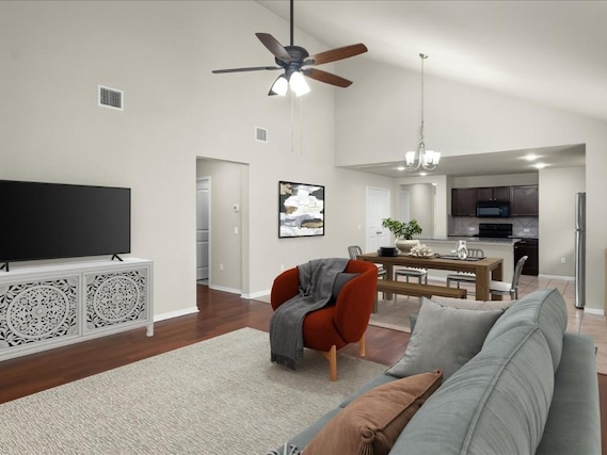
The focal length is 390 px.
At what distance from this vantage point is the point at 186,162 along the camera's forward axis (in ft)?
16.8

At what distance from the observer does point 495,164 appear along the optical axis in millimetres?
7304

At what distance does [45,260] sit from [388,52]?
5200 millimetres

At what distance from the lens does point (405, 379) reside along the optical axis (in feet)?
3.77

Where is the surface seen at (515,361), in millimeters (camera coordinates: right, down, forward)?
(505, 320, 917)

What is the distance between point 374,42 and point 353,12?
3.36 ft

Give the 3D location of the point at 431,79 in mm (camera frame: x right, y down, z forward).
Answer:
(2096, -2428, 6310)

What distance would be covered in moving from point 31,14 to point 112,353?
3.36 m

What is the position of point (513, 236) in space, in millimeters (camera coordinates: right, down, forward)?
(4843, 196, 8876)

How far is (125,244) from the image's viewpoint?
4.30 m

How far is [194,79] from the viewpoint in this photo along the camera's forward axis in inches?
203

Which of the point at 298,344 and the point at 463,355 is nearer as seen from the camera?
the point at 463,355

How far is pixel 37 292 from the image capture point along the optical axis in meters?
3.39

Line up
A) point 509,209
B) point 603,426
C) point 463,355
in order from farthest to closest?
point 509,209 > point 603,426 > point 463,355

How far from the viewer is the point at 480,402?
73 cm

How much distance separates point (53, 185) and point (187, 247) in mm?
1812

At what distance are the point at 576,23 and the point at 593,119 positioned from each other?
3.21 m

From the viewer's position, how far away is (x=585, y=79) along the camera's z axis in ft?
11.4

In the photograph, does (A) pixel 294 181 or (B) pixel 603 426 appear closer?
(B) pixel 603 426

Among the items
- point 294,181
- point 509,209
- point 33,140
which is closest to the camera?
point 33,140

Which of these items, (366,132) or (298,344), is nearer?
(298,344)

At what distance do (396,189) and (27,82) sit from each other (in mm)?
7995

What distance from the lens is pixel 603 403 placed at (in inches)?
106
